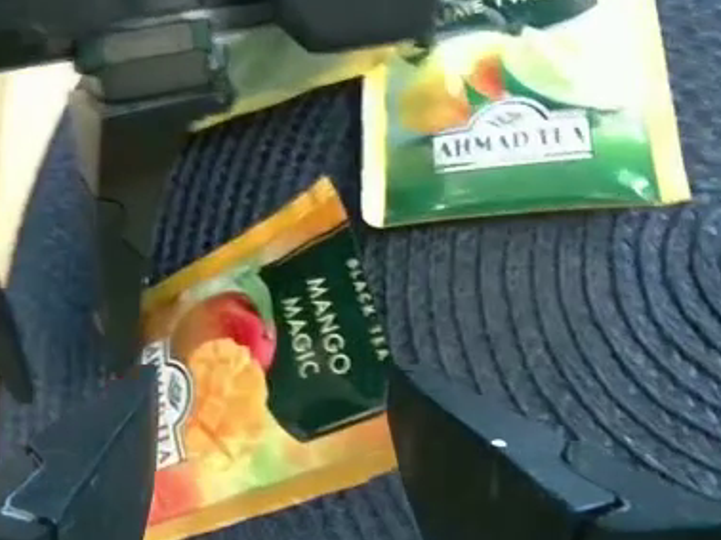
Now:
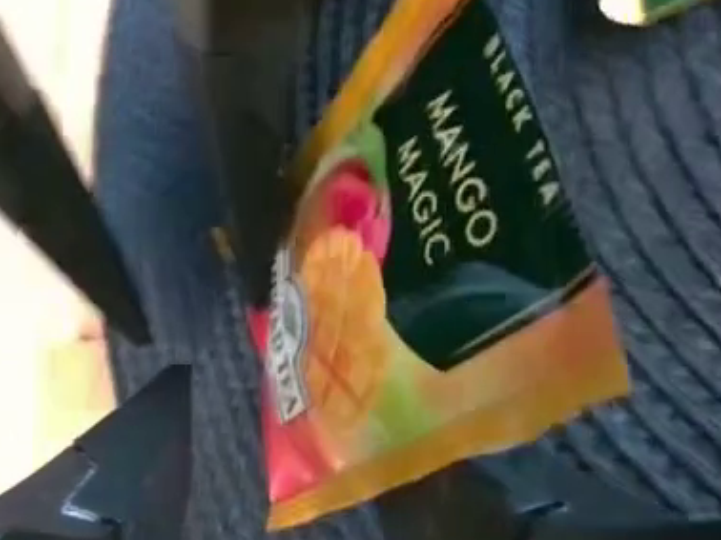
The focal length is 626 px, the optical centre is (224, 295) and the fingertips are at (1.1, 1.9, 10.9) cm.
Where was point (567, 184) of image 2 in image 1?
[391, 349]
